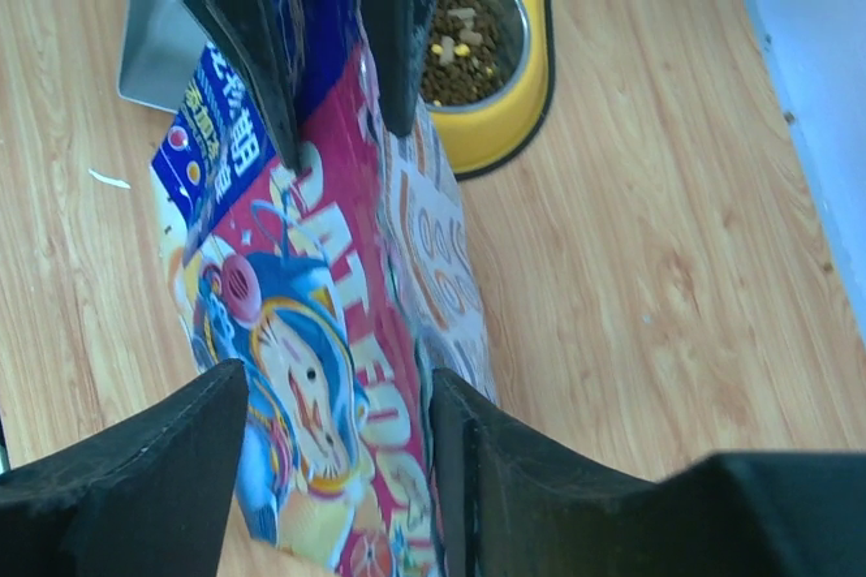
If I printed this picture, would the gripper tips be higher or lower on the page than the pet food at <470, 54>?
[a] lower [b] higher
a
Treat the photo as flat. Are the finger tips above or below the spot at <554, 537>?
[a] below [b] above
b
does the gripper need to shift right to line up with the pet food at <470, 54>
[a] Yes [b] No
a
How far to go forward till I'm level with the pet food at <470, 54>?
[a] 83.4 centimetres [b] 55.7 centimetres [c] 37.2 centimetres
c
